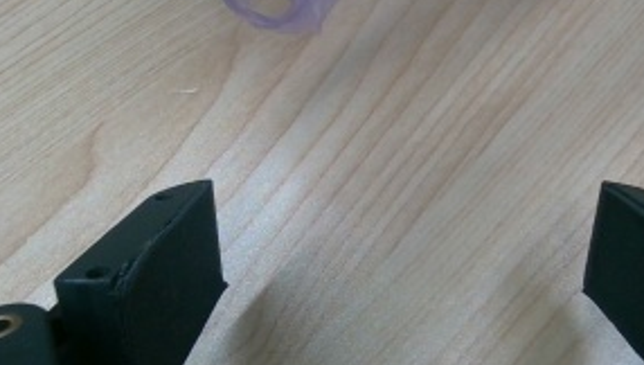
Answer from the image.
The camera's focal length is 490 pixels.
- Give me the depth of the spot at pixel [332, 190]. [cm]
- ~12.3 cm
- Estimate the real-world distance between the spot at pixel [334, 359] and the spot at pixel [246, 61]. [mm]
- ~89 mm
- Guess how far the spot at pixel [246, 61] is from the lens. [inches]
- ~5.8 in
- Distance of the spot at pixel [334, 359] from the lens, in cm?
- ~10.3 cm
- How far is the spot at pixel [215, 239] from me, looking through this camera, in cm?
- ~9.3 cm
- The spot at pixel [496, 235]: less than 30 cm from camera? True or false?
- true
